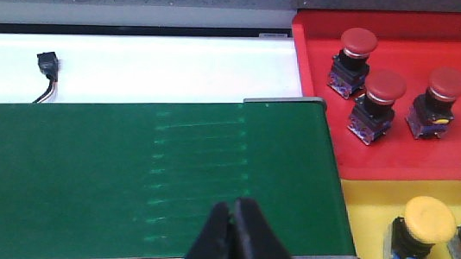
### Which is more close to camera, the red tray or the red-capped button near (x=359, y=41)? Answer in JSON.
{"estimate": "red-capped button"}

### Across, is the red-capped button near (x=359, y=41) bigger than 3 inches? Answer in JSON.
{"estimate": false}

